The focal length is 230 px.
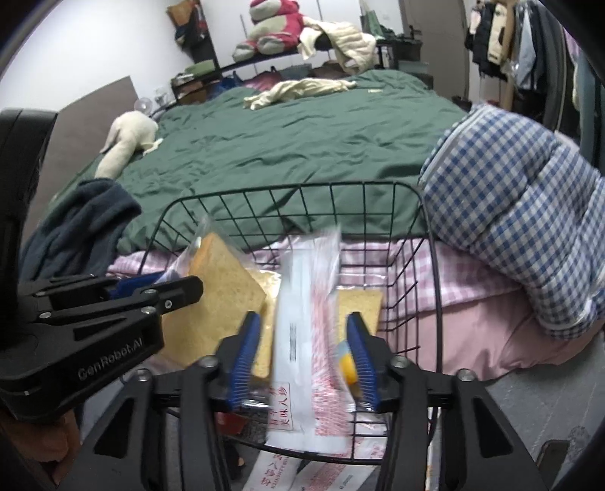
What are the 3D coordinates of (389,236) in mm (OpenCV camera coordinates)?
(105, -23, 270)

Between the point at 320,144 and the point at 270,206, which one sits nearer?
the point at 270,206

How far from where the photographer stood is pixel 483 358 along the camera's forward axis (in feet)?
0.618

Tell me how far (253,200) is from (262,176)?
0.093 metres

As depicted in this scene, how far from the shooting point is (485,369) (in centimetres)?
18.7

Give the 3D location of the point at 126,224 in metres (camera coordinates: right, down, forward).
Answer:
(-0.412, -0.072, 0.419)

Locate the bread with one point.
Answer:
(223, 280)

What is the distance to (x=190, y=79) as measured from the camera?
124.4cm

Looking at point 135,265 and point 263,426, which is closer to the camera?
point 263,426

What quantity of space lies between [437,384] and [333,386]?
0.434 feet

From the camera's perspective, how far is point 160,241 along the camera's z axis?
0.347m

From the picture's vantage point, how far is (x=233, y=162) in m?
0.522

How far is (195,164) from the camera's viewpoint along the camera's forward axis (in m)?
0.598

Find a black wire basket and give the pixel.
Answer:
(295, 196)

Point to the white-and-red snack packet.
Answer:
(306, 340)

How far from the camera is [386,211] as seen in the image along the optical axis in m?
0.297

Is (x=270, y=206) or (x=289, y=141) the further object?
(x=289, y=141)

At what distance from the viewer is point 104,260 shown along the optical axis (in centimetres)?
38.2

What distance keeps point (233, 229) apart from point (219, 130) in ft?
2.321

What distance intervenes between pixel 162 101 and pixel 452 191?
7.352 feet
